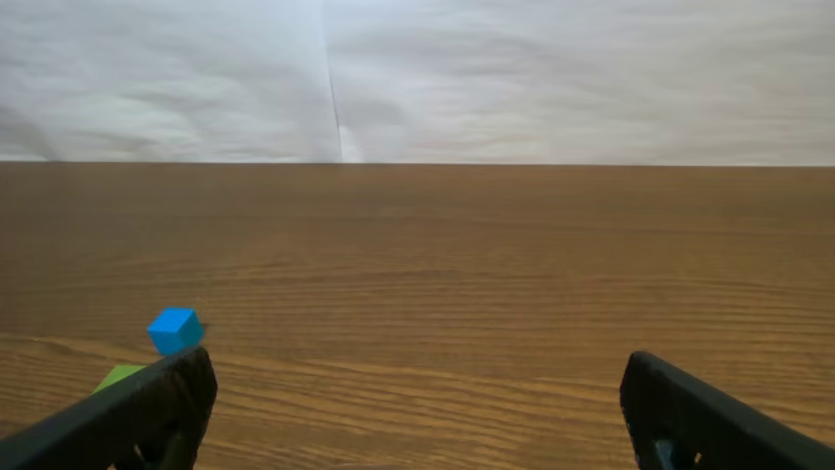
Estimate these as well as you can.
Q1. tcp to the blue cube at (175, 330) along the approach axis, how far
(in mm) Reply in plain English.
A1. Projected onto the approach axis, the distance from the fingertips to the blue cube at (175, 330) comes to 180 millimetres.

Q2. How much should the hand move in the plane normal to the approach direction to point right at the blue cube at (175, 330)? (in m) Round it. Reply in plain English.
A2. To line the gripper up with the blue cube at (175, 330) in its own frame, it should move 0.19 metres to the left and 0.14 metres down.

